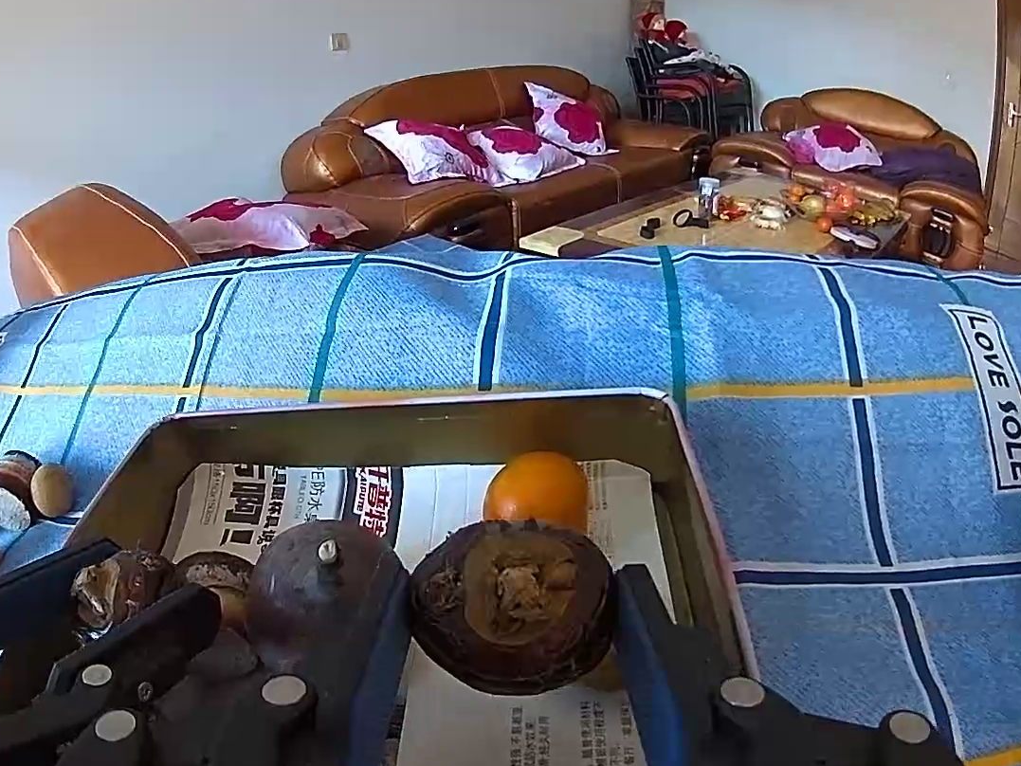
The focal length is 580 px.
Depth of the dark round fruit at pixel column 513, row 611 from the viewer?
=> Approximately 10.5 centimeters.
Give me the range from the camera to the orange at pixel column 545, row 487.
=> Approximately 18.1 centimeters.
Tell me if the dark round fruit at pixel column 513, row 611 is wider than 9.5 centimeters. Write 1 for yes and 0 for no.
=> 0
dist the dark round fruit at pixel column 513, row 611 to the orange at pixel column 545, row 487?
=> Approximately 7.9 centimeters.
